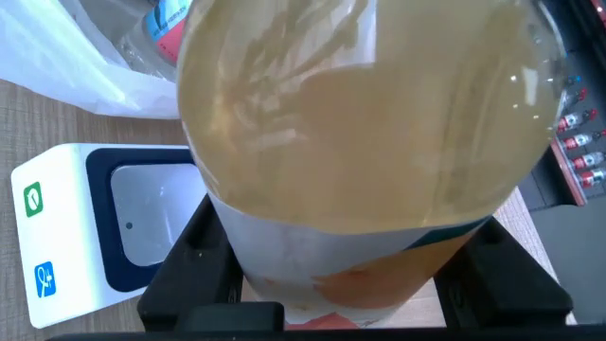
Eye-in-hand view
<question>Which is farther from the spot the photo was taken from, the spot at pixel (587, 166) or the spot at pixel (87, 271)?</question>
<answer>The spot at pixel (587, 166), by depth.</answer>
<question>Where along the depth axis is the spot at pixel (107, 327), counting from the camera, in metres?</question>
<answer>Estimated at 0.202 m.</answer>
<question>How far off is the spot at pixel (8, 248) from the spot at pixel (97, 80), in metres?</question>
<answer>0.112 m or so.</answer>
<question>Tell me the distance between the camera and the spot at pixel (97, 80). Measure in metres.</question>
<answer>It's 0.197 m away.</answer>
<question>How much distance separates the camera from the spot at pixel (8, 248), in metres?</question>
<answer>Depth: 0.176 m.</answer>
